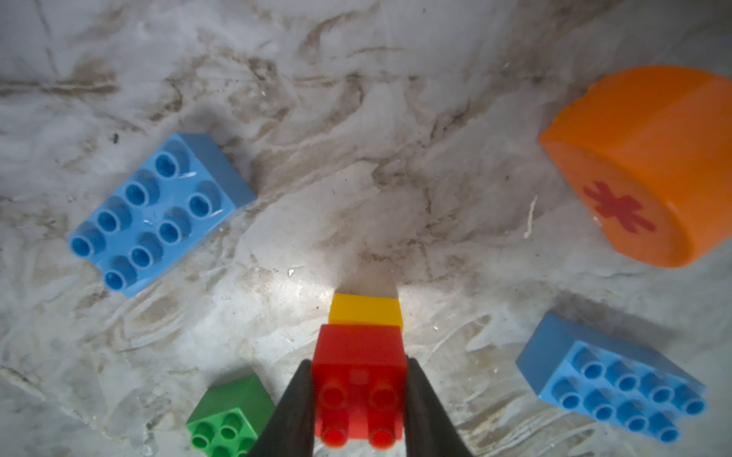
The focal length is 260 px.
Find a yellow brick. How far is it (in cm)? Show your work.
Pixel: (366, 310)
Edge pixels: (330, 307), (401, 316)
Size in pixels = √((401 − 330)² + (316 − 307)²) = 72 px
Actual size ≈ 3.1 cm
Distance from the camera = focal length × actual size ÷ size in pixels = 260 × 3.1 ÷ 72 = 11.2 cm
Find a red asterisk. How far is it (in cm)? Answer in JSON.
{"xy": [619, 207], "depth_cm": 9.1}
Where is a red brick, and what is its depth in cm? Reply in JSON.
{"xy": [358, 380], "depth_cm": 8.3}
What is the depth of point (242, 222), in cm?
11.7
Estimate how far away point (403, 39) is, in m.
0.096
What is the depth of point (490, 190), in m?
0.110
